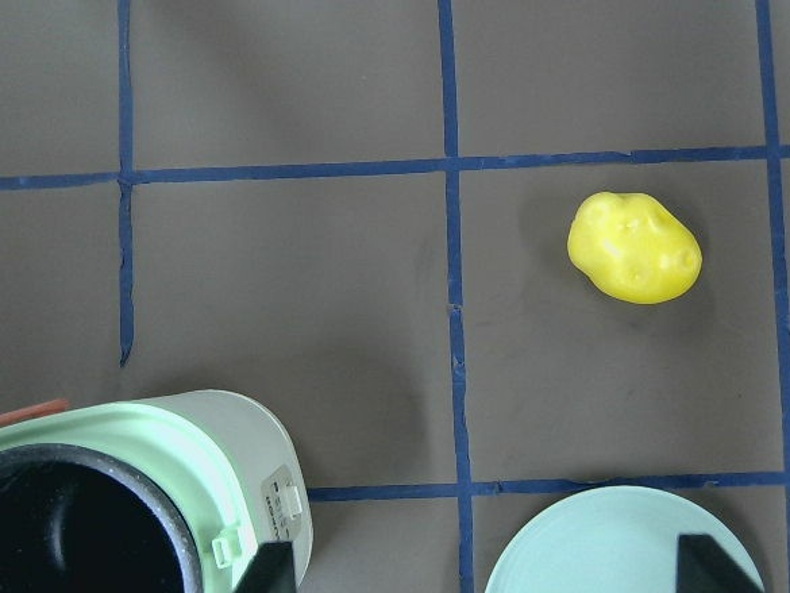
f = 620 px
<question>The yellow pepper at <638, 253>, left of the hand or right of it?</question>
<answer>Right!</answer>
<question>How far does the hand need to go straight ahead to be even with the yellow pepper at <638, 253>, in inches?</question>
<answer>Approx. 10.3 inches.</answer>
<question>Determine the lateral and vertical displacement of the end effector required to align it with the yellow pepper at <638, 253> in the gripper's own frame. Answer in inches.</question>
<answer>4.8 inches right and 3.2 inches up.</answer>
